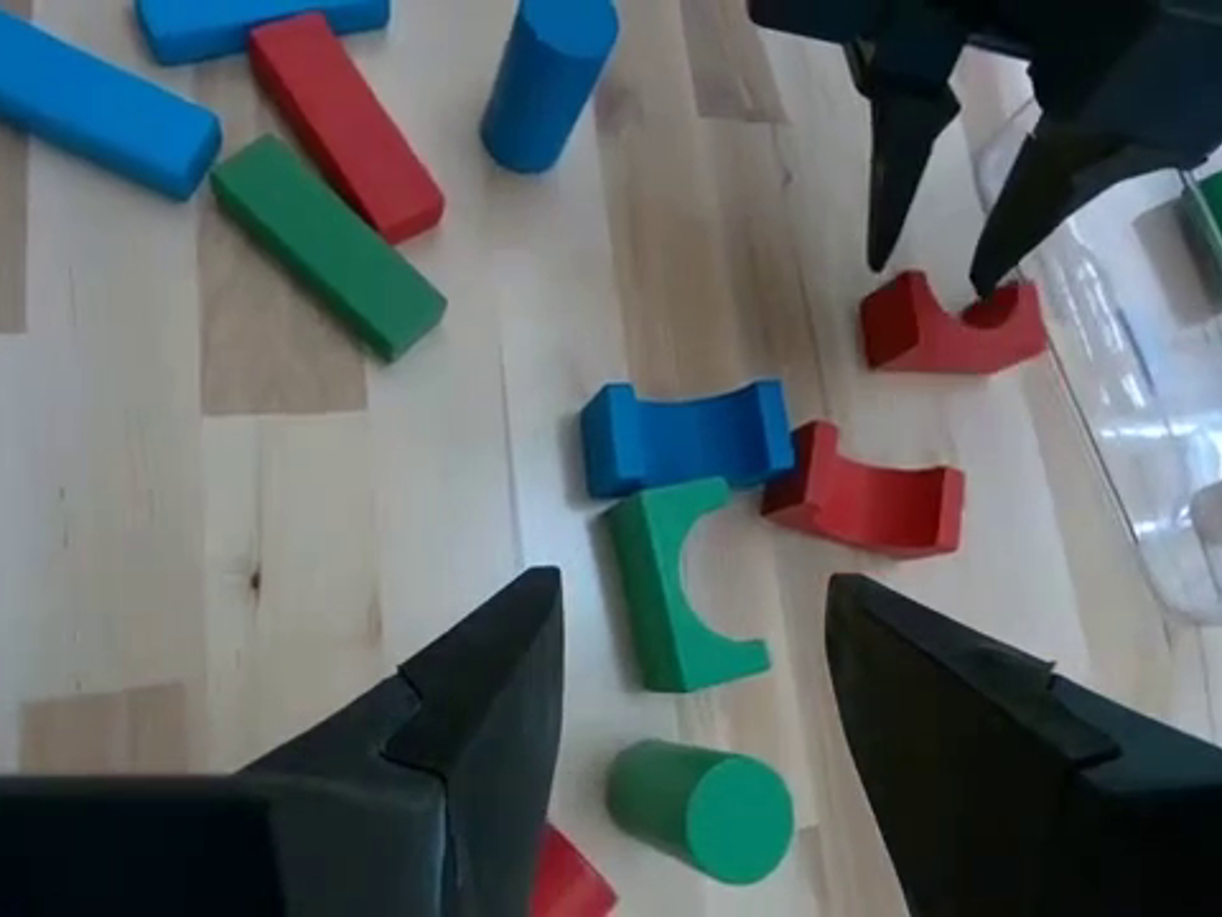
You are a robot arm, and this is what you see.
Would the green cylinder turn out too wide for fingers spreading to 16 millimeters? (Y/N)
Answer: Y.
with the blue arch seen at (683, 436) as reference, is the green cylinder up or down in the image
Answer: Down.
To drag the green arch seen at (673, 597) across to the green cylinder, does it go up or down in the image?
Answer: Down.
